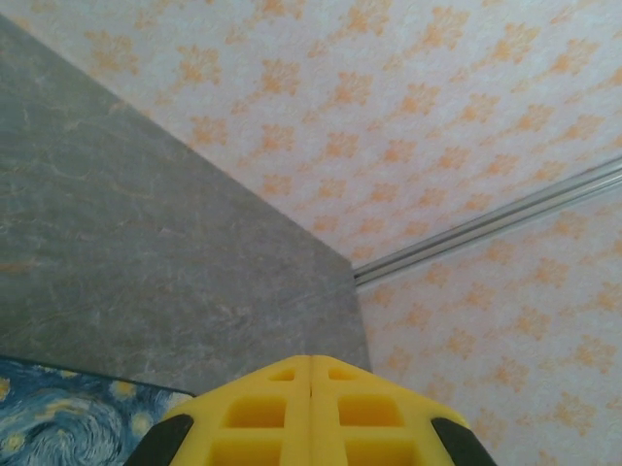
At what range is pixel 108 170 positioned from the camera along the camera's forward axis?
0.395 meters

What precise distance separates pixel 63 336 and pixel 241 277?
237 mm

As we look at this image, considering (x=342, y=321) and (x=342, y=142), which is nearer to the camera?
(x=342, y=142)

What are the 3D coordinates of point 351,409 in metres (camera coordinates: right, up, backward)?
(0.009, -0.033, -0.072)

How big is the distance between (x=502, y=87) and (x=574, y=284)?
1.166 ft

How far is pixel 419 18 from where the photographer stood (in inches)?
16.82

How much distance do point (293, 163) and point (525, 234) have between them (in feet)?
1.507

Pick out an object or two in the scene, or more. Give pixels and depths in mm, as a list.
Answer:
- dark-blue swirl box (58, 427): 203 mm

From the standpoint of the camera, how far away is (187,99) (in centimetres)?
47.8

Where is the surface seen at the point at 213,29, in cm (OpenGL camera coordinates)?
(-10.1, 22.2, -41.3)

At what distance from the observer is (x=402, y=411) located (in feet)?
0.218

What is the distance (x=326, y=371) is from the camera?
8.2 centimetres

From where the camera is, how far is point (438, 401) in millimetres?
676

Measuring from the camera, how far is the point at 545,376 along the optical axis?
601 millimetres

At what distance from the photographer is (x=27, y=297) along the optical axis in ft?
0.933

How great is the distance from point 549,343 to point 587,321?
65mm

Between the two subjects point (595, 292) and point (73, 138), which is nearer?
point (73, 138)

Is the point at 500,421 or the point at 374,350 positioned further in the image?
the point at 374,350
